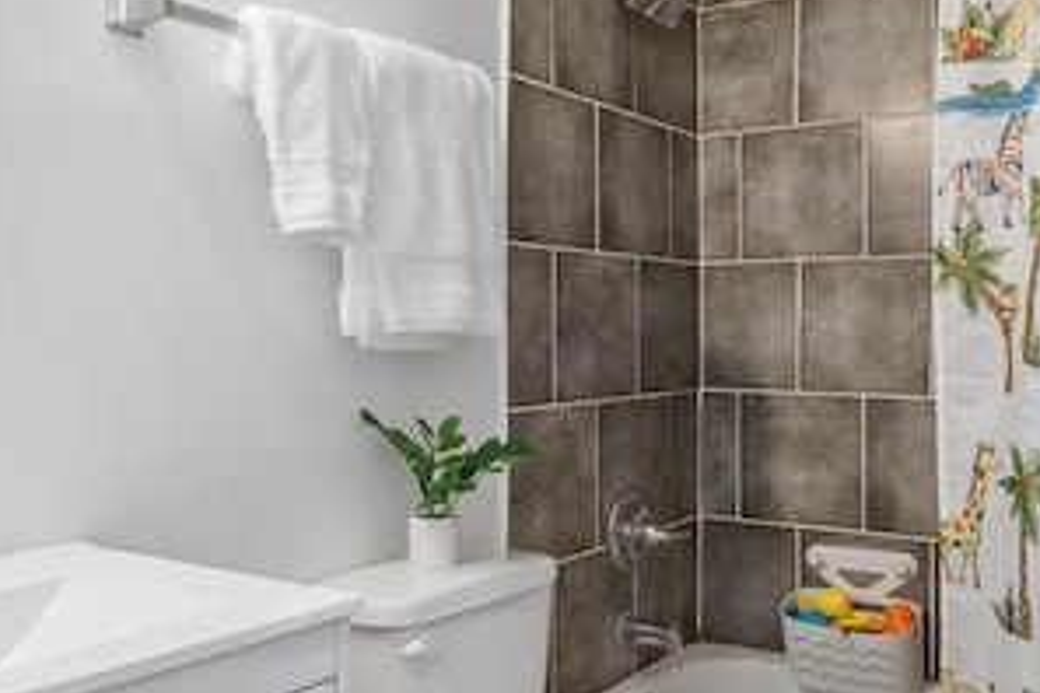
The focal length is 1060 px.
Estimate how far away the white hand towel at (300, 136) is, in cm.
146.8
